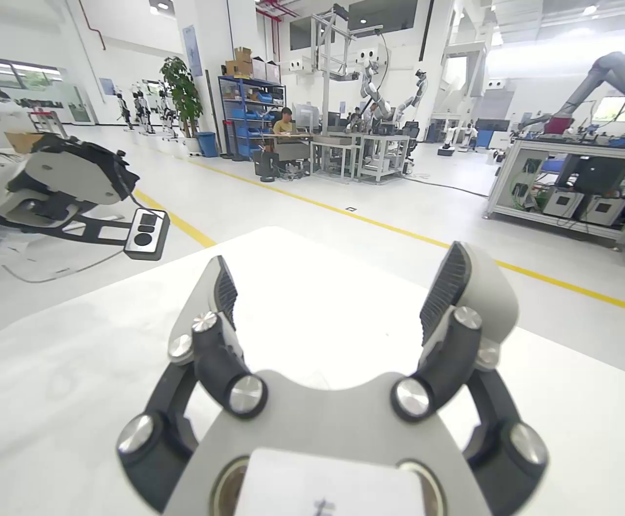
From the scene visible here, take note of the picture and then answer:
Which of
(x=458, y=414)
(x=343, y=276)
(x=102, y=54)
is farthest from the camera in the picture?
(x=102, y=54)

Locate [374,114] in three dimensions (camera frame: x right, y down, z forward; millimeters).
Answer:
(759, -2234, 3818)

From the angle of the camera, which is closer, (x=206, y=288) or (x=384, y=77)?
(x=206, y=288)

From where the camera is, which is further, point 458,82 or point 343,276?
point 458,82

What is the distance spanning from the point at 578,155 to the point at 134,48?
8601 millimetres

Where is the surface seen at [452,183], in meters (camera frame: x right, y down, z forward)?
(2.321, -1.095, 4.133)

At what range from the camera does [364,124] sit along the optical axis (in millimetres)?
3988

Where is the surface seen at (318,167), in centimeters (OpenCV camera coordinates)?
(-25.6, -149.1, 441.1)

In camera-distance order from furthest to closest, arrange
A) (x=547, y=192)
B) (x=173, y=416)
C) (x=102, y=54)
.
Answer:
(x=102, y=54) > (x=547, y=192) > (x=173, y=416)

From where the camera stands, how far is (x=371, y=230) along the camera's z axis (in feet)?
7.764

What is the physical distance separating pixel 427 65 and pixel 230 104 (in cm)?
456.2

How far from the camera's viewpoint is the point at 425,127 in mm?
5684

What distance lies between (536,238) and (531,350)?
274.3cm

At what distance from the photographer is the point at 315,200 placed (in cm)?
303.2

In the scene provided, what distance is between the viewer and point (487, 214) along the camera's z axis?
279.6 centimetres

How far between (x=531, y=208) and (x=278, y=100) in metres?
4.847

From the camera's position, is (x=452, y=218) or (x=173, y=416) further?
(x=452, y=218)

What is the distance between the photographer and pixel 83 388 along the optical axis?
0.291 m

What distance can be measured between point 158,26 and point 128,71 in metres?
1.285

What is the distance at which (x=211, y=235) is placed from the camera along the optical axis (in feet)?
6.715

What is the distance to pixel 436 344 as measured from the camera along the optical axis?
6.8 cm

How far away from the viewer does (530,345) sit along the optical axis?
39.9 cm

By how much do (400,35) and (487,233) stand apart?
214.15 inches
